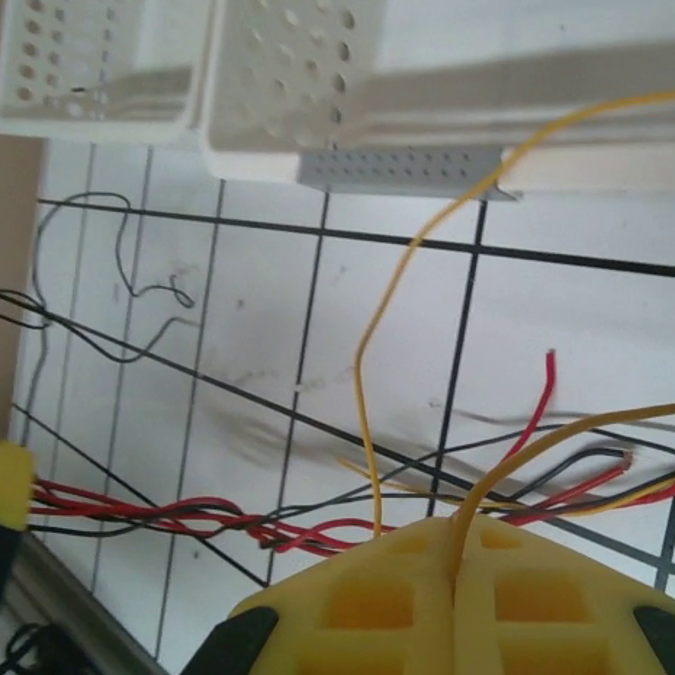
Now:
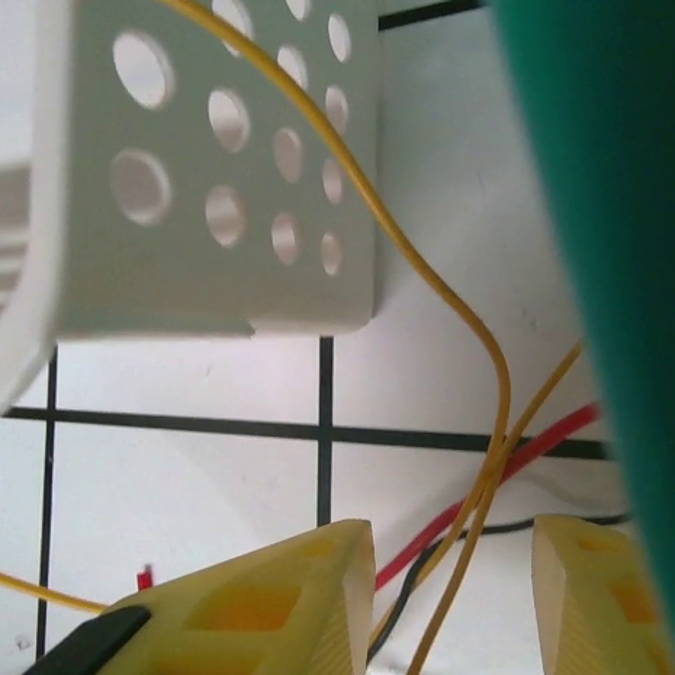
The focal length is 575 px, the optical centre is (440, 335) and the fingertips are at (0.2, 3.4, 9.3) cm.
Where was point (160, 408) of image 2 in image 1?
[575, 250]
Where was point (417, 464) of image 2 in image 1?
out of view
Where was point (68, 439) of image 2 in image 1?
[490, 267]
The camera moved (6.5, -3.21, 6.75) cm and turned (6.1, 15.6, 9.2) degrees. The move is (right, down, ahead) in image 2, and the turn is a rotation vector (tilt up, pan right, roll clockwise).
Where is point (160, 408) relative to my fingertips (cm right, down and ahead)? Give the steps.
Match in image 1: (575, 250)
Lens distortion: small
Without the rotation = (575, 250) rotated by (-6.1, -15.6, -9.2) degrees = (406, 306)
Disparity in x = 406 − 160 = 246 px
Pixels from centre = 406 − 440 = -34 px
Depth = (focal length × move right − pixels from centre × move ahead) / disparity = (575 × 6.5 − (-34) × 6.75) / 246 = (3737.5 − (-229.5)) / 246 = 3967 / 246 = 16.1 cm
Right of the camera = (x − centre x) × depth / focal length = (160 − 440) × 16.1 / 575 = -7.8 cm
Down from the camera = (y − centre y) × depth / focal length = (408 − 335) × 16.1 / 575 = 2.0 cm
Offset = (right, down, depth) − fingertips = (-7.8, 2.0, 16.1) − (0.2, 3.4, 9.3) = (-8.0, -1.4, 6.8) cm
Between the fingers? no
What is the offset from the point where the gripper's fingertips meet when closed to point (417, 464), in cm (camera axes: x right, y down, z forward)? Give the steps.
Match in image 1: out of view, so can't triangulate
Estimated depth ≈ 13.0 cm
Right of the camera = (x − centre x) × depth / focal length = (417 − 440) × 13.0 / 575 = -0.5 cm
Down from the camera = (y − centre y) × depth / focal length = (464 − 335) × 13.0 / 575 = 2.9 cm
Offset = (right, down, depth) − fingertips = (-0.5, 2.9, 13.0) − (0.2, 3.4, 9.3) = (-0.7, -0.5, 3.7) cm
Between the fingers? no
